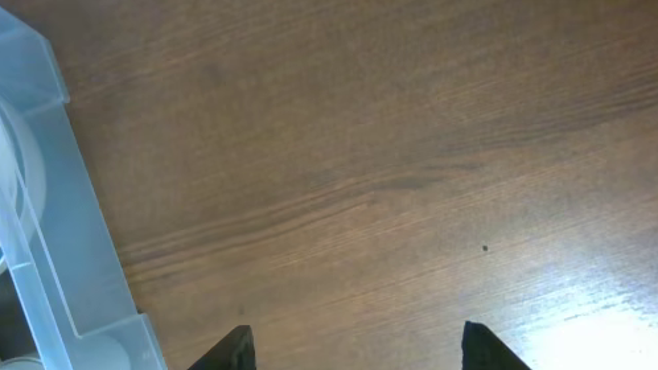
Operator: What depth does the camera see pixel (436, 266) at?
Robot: Somewhere near 37.0 centimeters.
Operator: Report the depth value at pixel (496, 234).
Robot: Pixel (496, 234) sits about 36.7 centimeters away.
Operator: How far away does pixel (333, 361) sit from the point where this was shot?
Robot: 37.5 centimeters from the camera.
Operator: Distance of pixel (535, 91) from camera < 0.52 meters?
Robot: yes
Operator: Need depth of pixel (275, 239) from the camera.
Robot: The camera is 38.2 centimeters from pixel (275, 239).
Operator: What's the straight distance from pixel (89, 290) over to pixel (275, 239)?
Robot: Straight line: 16.5 centimeters.
